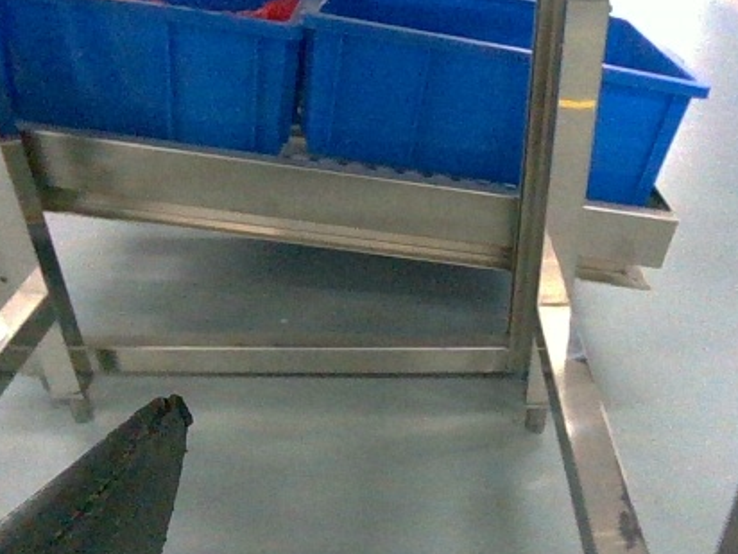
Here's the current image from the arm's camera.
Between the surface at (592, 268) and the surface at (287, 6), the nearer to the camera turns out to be the surface at (592, 268).
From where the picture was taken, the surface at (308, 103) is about 86.0 cm away.
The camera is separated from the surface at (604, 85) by 82.0 cm.
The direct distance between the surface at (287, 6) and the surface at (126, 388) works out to 58.5 cm.
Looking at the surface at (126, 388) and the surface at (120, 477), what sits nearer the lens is the surface at (120, 477).
